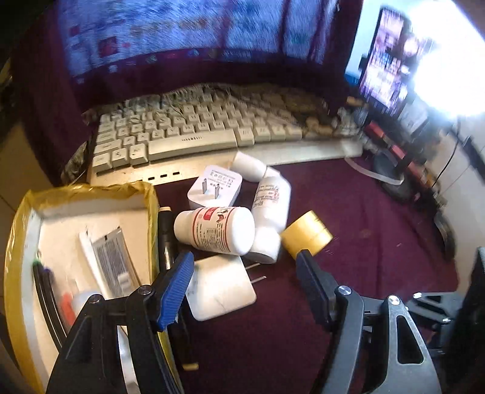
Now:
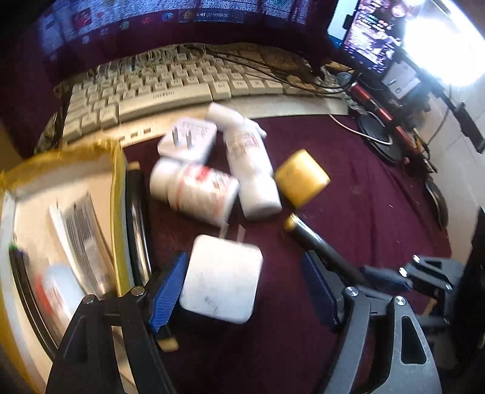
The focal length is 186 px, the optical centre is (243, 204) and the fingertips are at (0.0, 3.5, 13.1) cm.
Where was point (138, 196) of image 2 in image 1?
[168, 238]
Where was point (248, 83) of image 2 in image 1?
[270, 129]
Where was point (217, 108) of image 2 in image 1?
[243, 158]
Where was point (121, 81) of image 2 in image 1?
[149, 119]
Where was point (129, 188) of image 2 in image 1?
[161, 231]
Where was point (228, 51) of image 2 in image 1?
[251, 94]
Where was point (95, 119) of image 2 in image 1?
[125, 155]
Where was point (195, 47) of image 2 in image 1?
[220, 88]
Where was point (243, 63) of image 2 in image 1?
[265, 107]
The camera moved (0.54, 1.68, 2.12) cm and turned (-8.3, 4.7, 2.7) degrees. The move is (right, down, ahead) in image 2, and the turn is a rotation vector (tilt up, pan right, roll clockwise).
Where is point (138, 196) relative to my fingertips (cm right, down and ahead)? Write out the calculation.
In image 1: (168, 238)
Lens distortion: too large to triangulate
Depth: about 12.6 cm
Right of the camera: about -8.1 cm
Down from the camera: about -0.6 cm
Offset = (right, down, depth) - fingertips = (-8.1, -0.6, 12.6) - (0.0, 3.5, 13.1) = (-8.1, -4.1, -0.5) cm
Between the fingers? no
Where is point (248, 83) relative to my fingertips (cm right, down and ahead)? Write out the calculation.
In image 1: (270, 129)
Lens distortion: too large to triangulate
Depth: about 19.5 cm
Right of the camera: about 0.6 cm
Down from the camera: about -15.0 cm
Offset = (right, down, depth) - fingertips = (0.6, -15.0, 19.5) - (0.0, 3.5, 13.1) = (0.6, -18.5, 6.4) cm
Between the fingers? no
